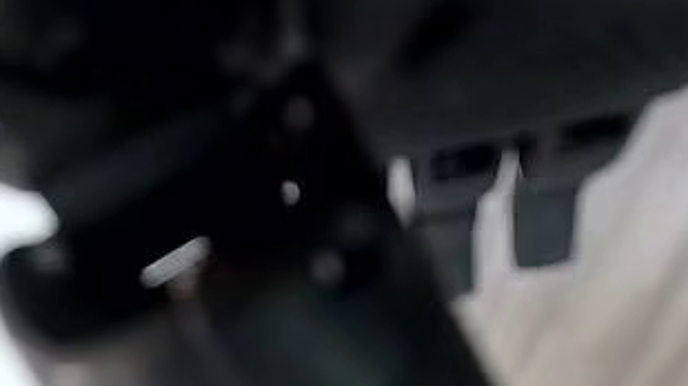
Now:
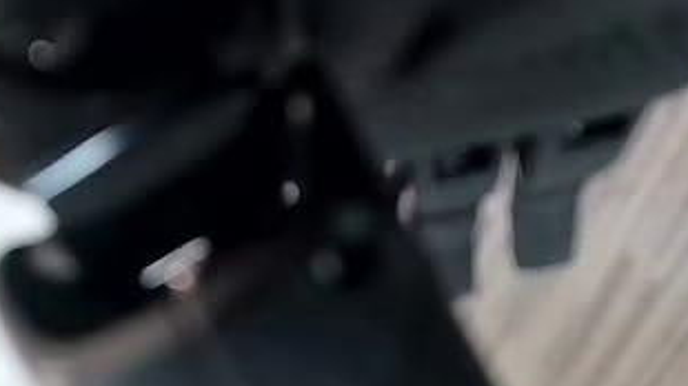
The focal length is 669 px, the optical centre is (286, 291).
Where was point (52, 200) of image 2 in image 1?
on the gripper
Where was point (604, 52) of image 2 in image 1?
on the gripper
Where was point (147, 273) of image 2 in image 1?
on the gripper
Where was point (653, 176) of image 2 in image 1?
out of view
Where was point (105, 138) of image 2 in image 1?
moved
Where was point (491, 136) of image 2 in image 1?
on the gripper
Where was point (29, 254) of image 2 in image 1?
on the gripper
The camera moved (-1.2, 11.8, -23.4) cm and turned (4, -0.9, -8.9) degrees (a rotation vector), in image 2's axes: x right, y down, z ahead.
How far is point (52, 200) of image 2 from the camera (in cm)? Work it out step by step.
In image 1: it moves with the camera, so can't triangulate
Estimated depth ≈ 5.5 cm
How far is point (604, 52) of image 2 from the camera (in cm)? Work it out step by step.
In image 1: it moves with the camera, so can't triangulate
Estimated depth ≈ 6.6 cm
